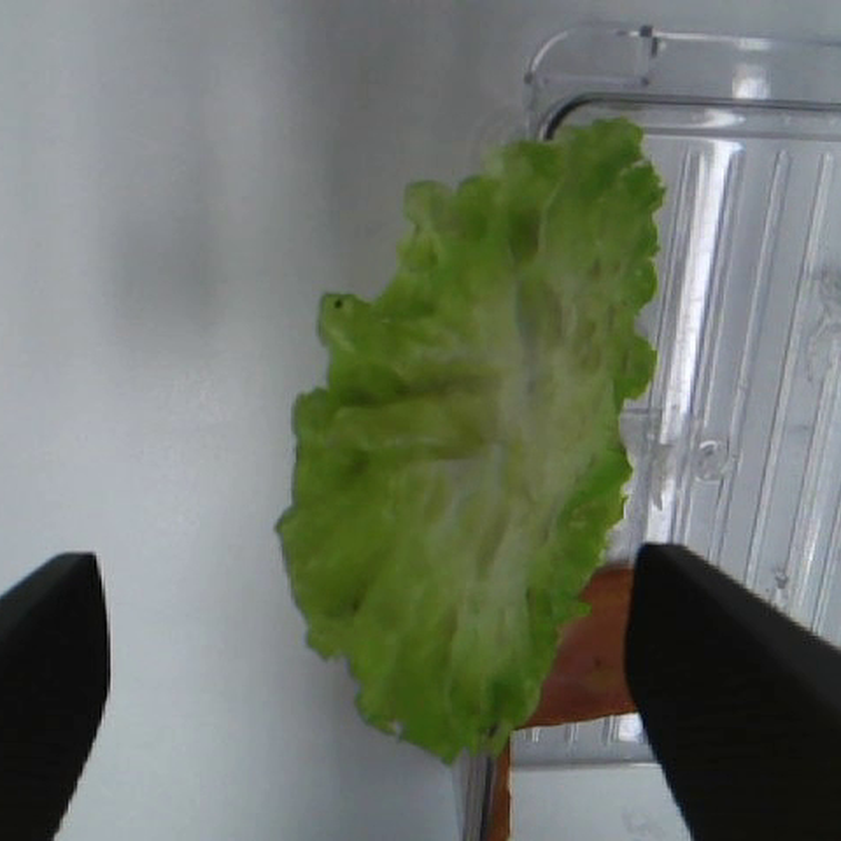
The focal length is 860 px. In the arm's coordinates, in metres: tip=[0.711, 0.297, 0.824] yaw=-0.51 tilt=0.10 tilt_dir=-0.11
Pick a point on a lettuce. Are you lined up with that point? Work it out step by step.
Lettuce: pixel (484, 440)
Spot straight below the gripper: (354, 559)
Offset right in the image: about 0.024 m
Offset up in the image: about 0.013 m
Image right, in the arm's axes = (cos(yaw), sin(yaw)) = (cos(-0.51), sin(-0.51)) = (0.873, -0.488)
Image up, in the arm's axes = (-sin(yaw), cos(yaw)) = (0.488, 0.873)
Move = offset right * image right + offset up * image up = 0.024 * (0.873, -0.488) + 0.013 * (0.488, 0.873) = (0.027, 0.000) m
Goal = tip + move = (0.711, 0.297) + (0.027, 0.000) = (0.738, 0.297) m
Distance to move = sqrt(0.027^2 + 0.000^2) = 0.027 m
Lined up (within 0.02 m)? 0.027 >= 0.02, so no
